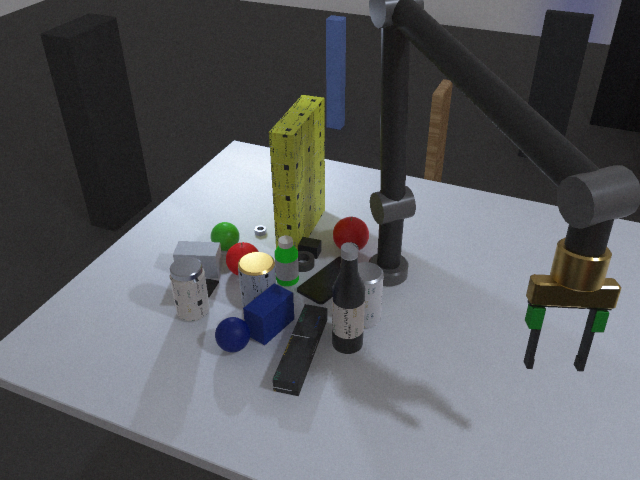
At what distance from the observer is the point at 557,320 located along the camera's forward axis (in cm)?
128.6

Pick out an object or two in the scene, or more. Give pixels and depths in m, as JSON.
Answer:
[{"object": "jar", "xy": [189, 288], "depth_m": 1.237}]

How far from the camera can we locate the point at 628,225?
5.090ft

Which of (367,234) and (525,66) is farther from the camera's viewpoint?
(525,66)

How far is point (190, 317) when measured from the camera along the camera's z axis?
1280mm

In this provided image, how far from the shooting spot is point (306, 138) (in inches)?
53.94

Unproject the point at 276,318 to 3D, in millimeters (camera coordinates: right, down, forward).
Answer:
(-84, 152, 1235)

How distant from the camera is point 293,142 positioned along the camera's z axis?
51.05 inches

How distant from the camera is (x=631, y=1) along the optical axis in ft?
11.280

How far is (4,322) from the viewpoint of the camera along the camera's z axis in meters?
2.526

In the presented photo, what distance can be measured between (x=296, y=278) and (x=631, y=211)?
2.441 feet

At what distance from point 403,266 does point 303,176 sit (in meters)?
0.293

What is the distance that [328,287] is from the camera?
1.362 m

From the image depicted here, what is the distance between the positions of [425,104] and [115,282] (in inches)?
123.21

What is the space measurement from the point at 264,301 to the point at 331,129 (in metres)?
2.758

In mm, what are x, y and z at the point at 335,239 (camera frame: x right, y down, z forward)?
(35, -1, 1448)

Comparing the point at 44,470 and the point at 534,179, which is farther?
the point at 534,179

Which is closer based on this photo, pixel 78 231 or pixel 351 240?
pixel 351 240
